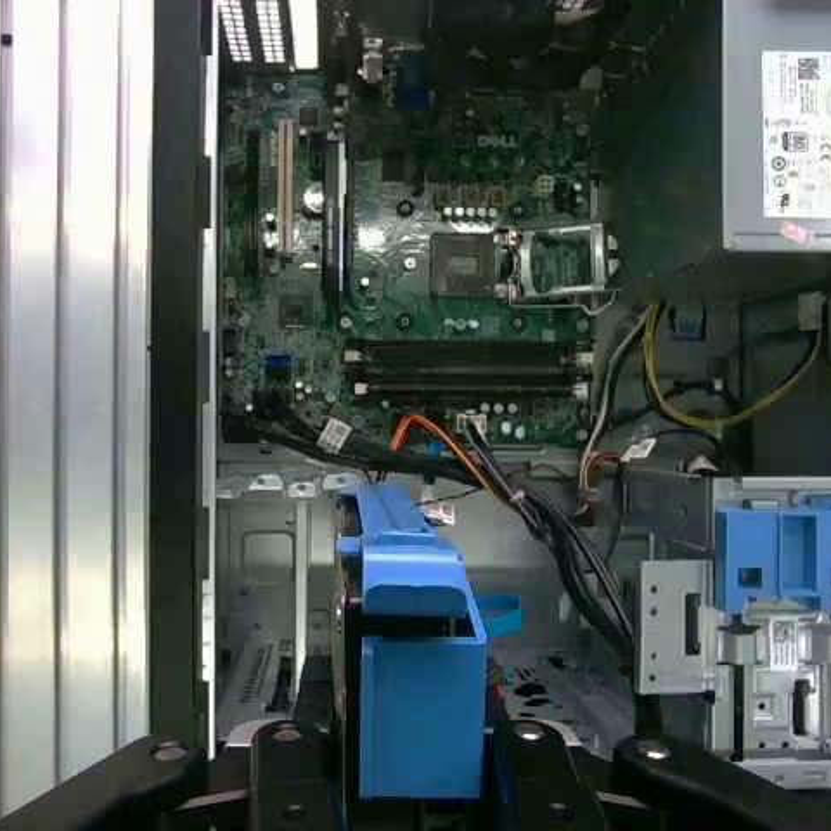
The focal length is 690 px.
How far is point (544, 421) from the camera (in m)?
0.454
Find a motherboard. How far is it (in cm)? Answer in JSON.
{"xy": [414, 255], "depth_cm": 45.6}
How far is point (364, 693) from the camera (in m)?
0.111
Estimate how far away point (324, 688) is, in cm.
13.5
